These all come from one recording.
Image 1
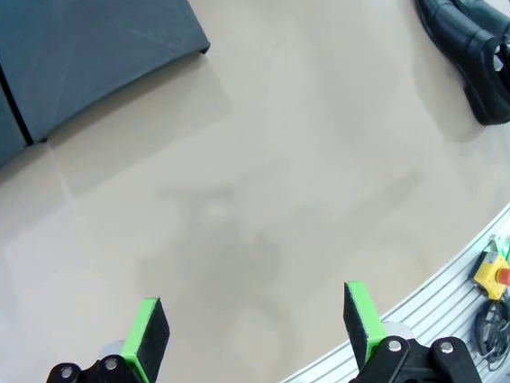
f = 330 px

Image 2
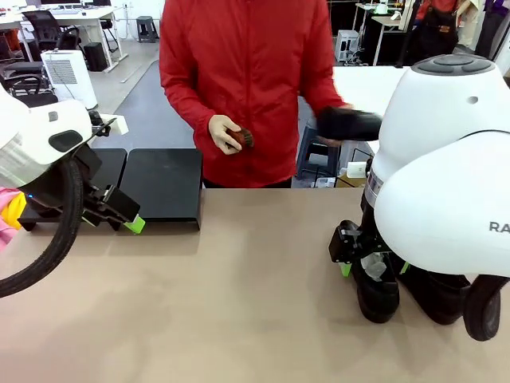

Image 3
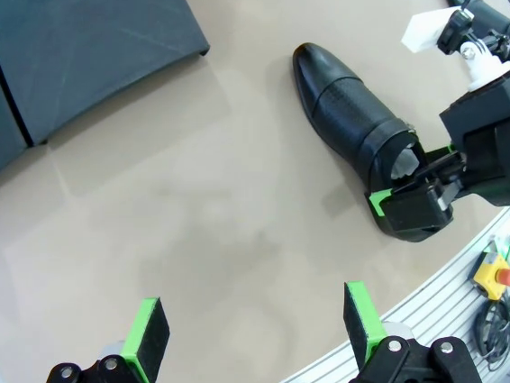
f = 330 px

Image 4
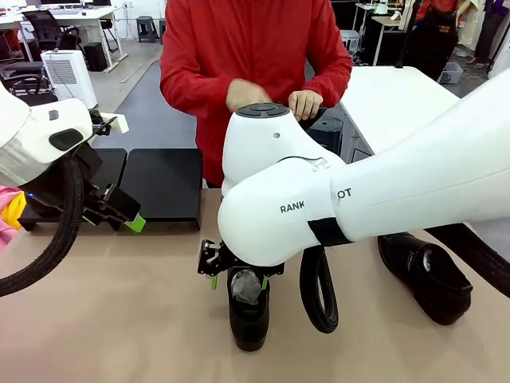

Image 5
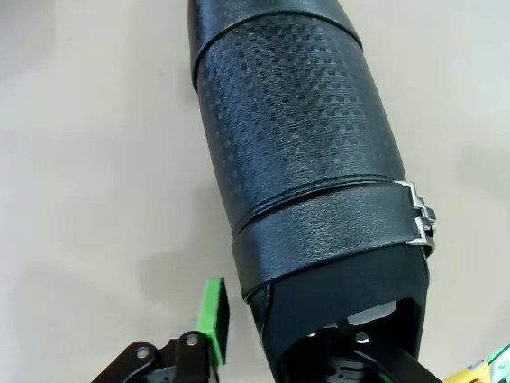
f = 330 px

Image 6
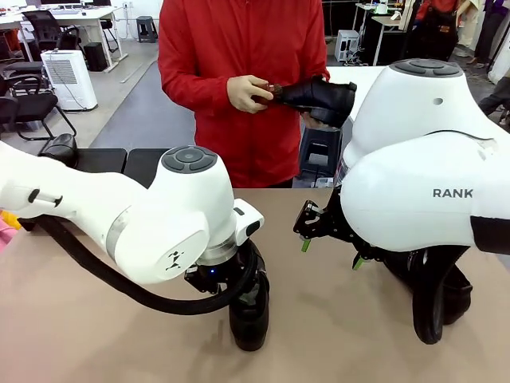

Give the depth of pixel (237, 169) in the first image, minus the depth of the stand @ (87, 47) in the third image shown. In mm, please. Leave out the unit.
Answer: 92
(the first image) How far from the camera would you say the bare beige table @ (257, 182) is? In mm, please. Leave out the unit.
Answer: 380
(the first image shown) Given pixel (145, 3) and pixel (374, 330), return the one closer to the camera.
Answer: pixel (374, 330)
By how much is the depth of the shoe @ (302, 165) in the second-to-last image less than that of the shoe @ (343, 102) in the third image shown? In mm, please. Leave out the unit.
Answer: 247
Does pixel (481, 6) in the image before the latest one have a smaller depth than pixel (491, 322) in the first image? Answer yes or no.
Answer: yes
